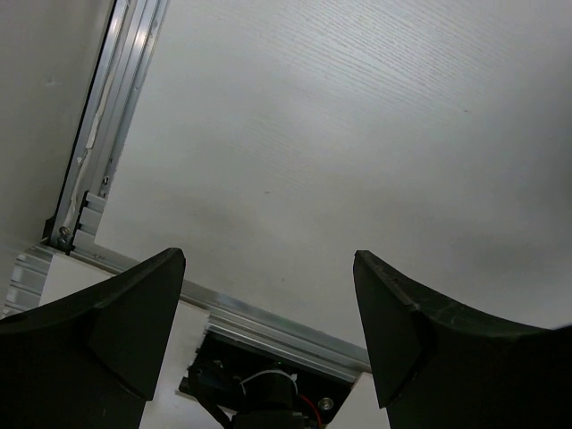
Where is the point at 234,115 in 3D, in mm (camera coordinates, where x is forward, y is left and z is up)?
(351, 45, 102)

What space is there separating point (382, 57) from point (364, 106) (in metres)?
0.048

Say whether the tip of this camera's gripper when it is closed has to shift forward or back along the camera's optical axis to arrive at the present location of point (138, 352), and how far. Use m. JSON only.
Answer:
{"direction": "back", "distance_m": 0.044}

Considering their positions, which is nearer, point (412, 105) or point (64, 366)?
point (64, 366)

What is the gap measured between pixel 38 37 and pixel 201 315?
0.311m

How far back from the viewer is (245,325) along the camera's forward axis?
428mm

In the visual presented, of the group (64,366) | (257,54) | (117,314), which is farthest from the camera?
(257,54)

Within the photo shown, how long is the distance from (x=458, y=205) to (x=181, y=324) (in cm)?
34.6

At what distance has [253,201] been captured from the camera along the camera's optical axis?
0.378 metres

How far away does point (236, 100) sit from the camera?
0.347m

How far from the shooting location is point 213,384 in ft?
1.455

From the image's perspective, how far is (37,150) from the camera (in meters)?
0.340

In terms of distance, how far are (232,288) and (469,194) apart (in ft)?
0.930

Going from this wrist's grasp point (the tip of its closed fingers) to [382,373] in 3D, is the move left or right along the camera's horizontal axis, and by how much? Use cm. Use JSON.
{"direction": "right", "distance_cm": 3.7}

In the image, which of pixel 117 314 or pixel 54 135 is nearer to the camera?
pixel 117 314

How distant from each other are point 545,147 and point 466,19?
0.514 ft

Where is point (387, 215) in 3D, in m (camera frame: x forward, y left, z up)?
(0.384, -0.119, 0.002)

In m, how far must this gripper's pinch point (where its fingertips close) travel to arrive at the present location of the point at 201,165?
0.241

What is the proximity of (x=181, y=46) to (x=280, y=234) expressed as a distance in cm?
21.3

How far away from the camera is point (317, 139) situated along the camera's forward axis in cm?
35.9

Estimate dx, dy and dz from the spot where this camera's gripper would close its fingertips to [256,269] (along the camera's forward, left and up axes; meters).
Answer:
(0.253, 0.021, -0.042)

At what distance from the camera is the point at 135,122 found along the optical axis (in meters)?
0.357

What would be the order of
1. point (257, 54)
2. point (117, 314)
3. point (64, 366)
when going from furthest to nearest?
1. point (257, 54)
2. point (117, 314)
3. point (64, 366)

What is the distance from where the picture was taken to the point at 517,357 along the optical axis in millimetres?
47

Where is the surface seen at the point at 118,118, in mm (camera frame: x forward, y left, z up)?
(375, 173, 107)

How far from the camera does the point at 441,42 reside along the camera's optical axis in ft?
1.086
